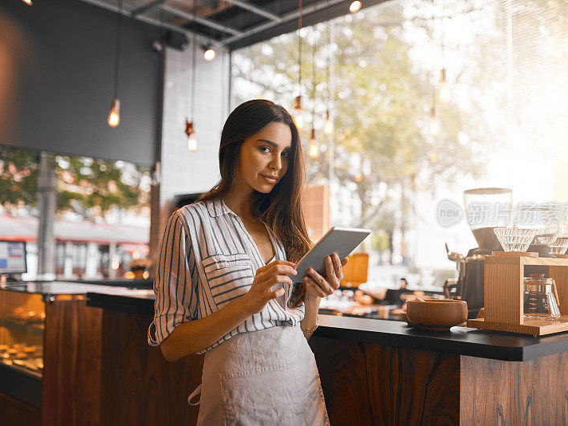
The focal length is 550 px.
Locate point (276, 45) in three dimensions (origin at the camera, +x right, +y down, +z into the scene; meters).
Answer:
(-0.10, -2.12, 6.97)

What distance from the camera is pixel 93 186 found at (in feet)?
20.2

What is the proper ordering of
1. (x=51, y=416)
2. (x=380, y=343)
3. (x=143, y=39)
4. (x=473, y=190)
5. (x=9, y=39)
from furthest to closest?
(x=143, y=39), (x=9, y=39), (x=51, y=416), (x=473, y=190), (x=380, y=343)

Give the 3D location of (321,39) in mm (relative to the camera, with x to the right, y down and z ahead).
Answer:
(454, -2120, 6707)

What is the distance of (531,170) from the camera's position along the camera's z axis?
4.44 meters

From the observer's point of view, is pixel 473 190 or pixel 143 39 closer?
pixel 473 190

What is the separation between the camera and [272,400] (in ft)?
4.72

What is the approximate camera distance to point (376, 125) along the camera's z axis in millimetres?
7050

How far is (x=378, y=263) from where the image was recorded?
6792 millimetres

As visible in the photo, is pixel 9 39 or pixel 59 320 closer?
pixel 59 320

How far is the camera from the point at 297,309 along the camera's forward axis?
156 centimetres

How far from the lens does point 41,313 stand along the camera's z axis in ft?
11.0

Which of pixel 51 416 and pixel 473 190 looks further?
pixel 51 416

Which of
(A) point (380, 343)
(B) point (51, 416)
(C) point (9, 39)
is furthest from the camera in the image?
(C) point (9, 39)

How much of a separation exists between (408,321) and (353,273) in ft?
9.08

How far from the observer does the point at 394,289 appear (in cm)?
390

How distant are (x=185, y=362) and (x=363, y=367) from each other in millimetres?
883

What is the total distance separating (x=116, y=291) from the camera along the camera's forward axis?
129 inches

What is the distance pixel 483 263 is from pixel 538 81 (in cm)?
276

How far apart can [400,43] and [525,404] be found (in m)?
5.75

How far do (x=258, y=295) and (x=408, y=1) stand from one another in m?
5.87

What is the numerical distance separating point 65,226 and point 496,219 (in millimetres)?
4878

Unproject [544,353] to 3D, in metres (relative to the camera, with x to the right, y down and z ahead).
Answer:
(0.69, 0.37, 1.43)
